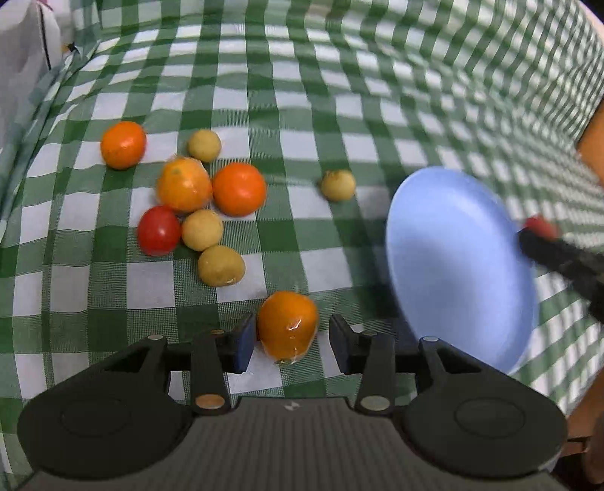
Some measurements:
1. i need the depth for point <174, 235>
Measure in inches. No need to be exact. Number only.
6
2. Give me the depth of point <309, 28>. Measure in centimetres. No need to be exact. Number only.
29
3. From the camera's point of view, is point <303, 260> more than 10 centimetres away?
Yes
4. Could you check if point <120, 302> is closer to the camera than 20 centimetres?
Yes
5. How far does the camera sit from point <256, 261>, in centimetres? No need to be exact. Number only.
18
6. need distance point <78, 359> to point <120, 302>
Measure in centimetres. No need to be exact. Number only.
5
